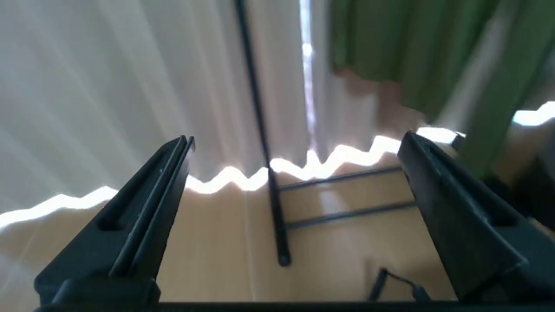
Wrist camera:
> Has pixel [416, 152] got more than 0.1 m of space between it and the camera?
Yes.
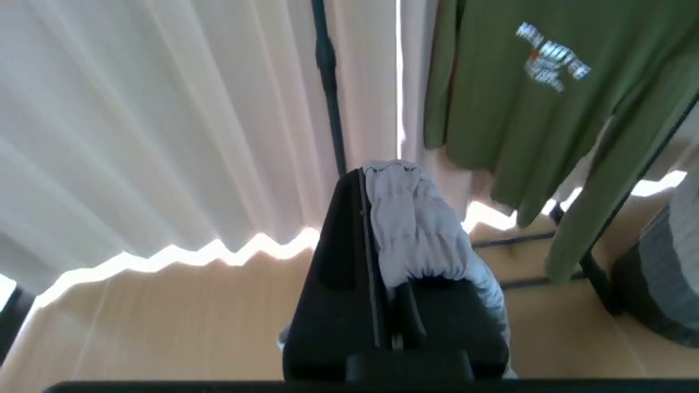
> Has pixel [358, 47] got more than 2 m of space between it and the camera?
No.
